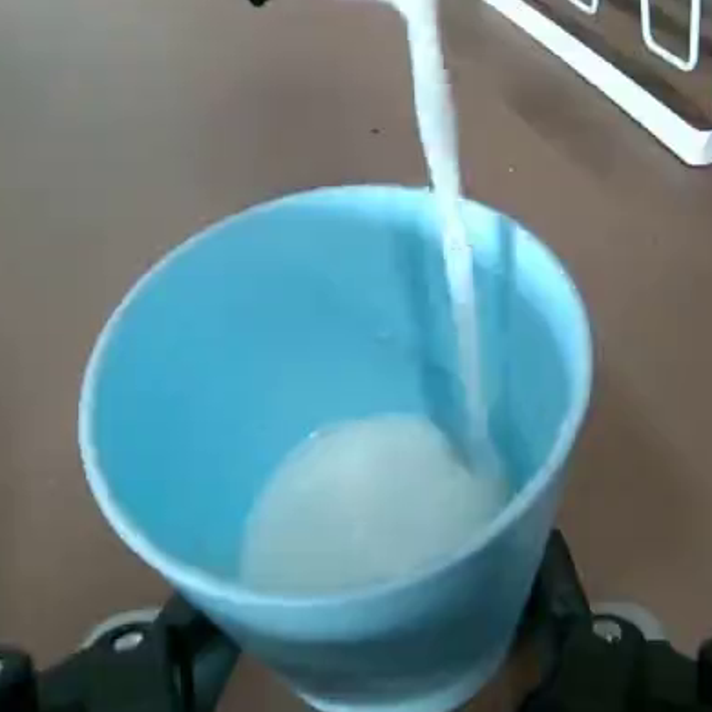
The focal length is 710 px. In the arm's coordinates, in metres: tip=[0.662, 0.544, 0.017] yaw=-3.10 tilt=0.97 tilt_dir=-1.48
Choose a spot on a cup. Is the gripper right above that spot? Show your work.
Cup: at (219, 397)
Where the gripper would land: (392, 553)
Offset right in the image ≈ -0.027 m
Offset up in the image ≈ 0.007 m
Image right, in the arm's axes = (cos(yaw), sin(yaw)) = (cos(-3.10), sin(-3.10)) = (-0.999, -0.042)
Image up, in the arm's axes = (-sin(yaw), cos(yaw)) = (0.042, -0.999)
Move = offset right * image right + offset up * image up = -0.027 * (-0.999, -0.042) + 0.007 * (0.042, -0.999) = (0.027, -0.006) m
Goal = tip + move = (0.662, 0.544) + (0.027, -0.006) = (0.689, 0.538) m
Distance to move = sqrt(0.027^2 + (-0.006)^2) = 0.028 m
Lined up (within 0.02 m)? 0.028 >= 0.02, so no
